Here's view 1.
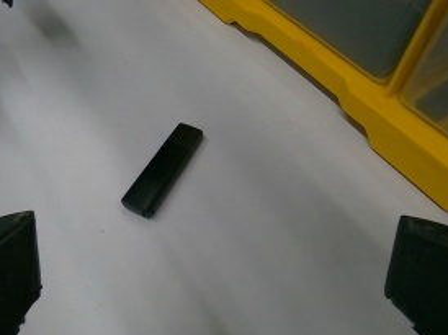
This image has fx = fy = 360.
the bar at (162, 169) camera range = 19.5 centimetres
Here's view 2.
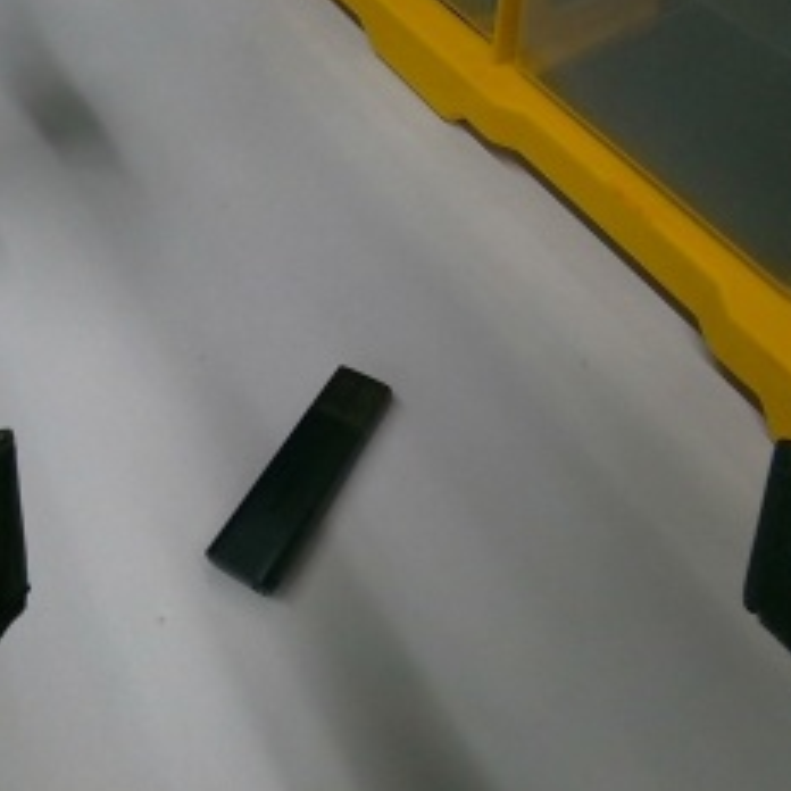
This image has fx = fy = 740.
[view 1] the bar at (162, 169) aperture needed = 1.8 centimetres
